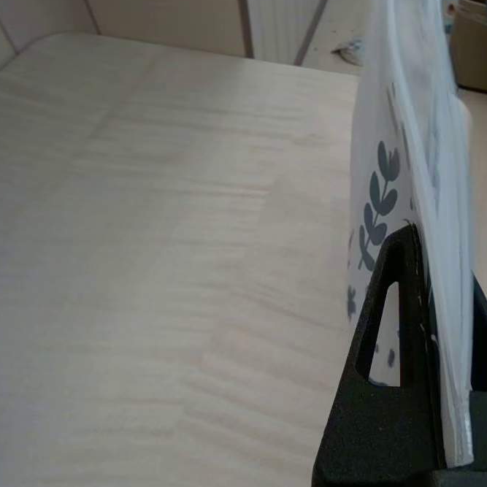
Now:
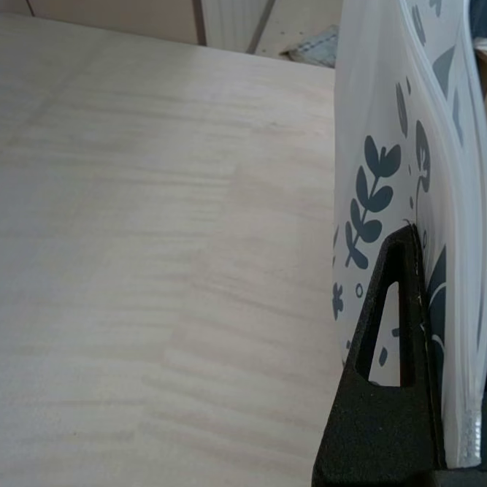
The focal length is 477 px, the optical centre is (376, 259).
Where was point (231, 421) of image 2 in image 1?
[261, 424]
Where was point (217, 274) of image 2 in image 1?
[253, 283]
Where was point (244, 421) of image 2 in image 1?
[272, 425]
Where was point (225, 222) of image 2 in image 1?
[264, 232]
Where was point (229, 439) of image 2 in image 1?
[258, 441]
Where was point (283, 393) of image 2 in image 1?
[310, 399]
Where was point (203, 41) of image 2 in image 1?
[250, 53]
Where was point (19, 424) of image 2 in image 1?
[74, 416]
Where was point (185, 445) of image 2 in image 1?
[217, 445]
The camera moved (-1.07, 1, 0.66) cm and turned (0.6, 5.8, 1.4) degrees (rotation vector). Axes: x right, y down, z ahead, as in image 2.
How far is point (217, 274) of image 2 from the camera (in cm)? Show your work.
Match in image 1: (253, 283)
Lens distortion: small
Corrected for the turn = (253, 283) rotated by (-0.6, -5.8, -1.4) degrees = (201, 293)
Disparity in y = 293 - 274 = 19 px
Pixels from centre = 293 - 259 = 34 px
Depth = (focal length × move down - pixels from centre × move ahead) / disparity = (477 × 1 - 34 × 0.66) / 19 = (477 - 22.44) / 19 = 454.56 / 19 = 23.9 cm
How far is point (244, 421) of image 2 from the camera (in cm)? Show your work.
Match in image 1: (272, 425)
Lens distortion: small
Corrected for the turn = (272, 425) rotated by (-0.6, -5.8, -1.4) degrees = (224, 438)
Disparity in x = 224 - 244 = -20 px
Pixels from centre = 224 - 376 = -152 px
Depth = (focal length × move right - pixels from centre × move ahead) / disparity = (477 × (-1.07) - (-152) × 0.66) / (-20) = (-510.39 - (-100.32)) / (-20) = -410.07 / (-20) = 20.5 cm
